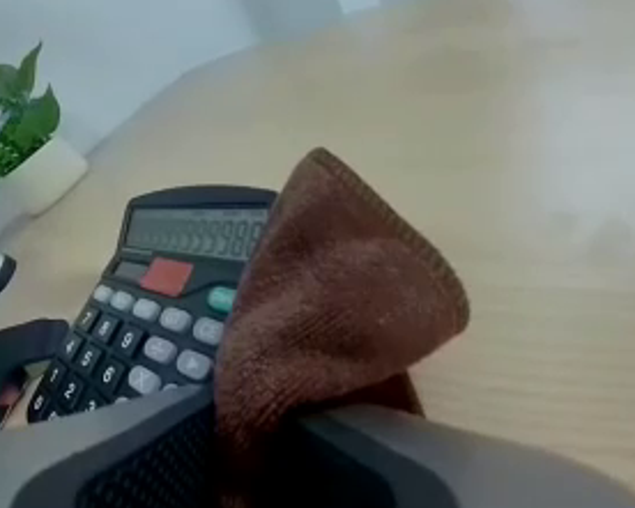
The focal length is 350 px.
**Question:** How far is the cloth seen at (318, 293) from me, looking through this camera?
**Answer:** Around 104 mm.

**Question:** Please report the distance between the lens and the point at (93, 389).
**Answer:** Around 132 mm.

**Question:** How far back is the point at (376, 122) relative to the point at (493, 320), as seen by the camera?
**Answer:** Around 121 mm.

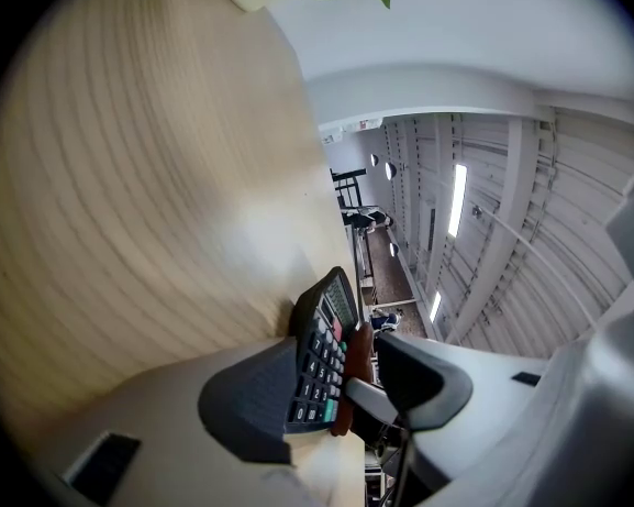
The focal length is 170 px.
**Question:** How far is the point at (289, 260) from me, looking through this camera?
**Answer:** Around 153 mm.

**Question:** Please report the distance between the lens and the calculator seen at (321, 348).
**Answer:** Around 129 mm.

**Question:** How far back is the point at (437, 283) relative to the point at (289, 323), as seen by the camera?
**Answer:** Around 3467 mm.

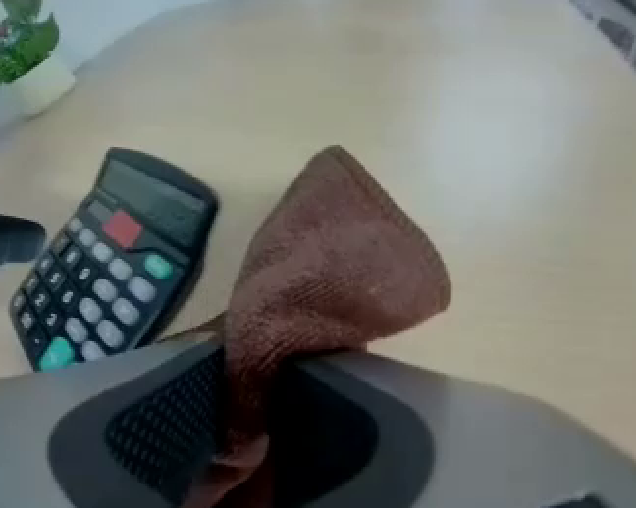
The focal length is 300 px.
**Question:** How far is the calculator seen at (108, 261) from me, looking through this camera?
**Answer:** Around 160 mm.

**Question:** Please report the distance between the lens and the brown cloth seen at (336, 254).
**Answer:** Around 105 mm.

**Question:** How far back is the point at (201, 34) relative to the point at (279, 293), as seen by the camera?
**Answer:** Around 302 mm.

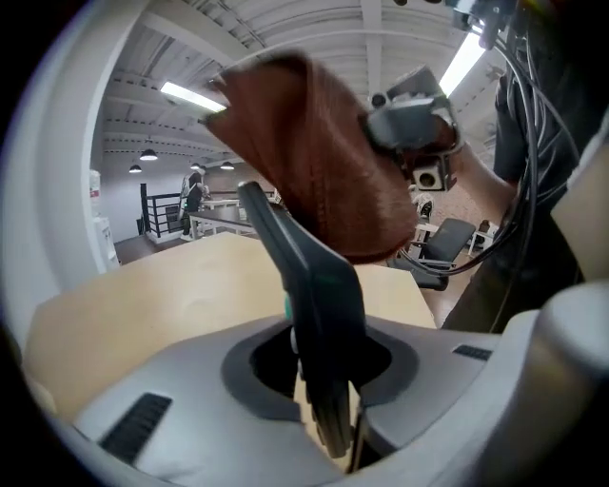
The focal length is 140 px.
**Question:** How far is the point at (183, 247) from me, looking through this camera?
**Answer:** Around 507 mm.

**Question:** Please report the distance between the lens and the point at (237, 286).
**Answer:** Around 345 mm.

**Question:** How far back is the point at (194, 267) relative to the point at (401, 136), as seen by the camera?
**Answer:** Around 330 mm.

